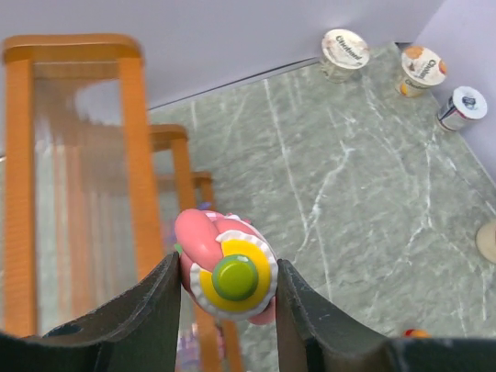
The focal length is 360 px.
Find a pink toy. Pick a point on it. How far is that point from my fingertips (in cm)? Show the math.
Where the fingertips would meet: pixel (232, 265), depth ≈ 14.9 cm
Pink toy: pixel (228, 262), depth ≈ 13.1 cm
Forward = object depth − fingertip depth = 13.1 − 14.9 = -1.8 cm
Right of the fingertips ≈ -0.1 cm
Down from the fingertips ≈ -0.3 cm
Total distance = √(forward² + right² + down²) = √((-1.8)² + (-0.1)² + (-0.3)²) = 1.8 cm
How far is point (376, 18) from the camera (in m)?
0.686
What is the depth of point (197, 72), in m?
0.602
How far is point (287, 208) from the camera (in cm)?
60.8
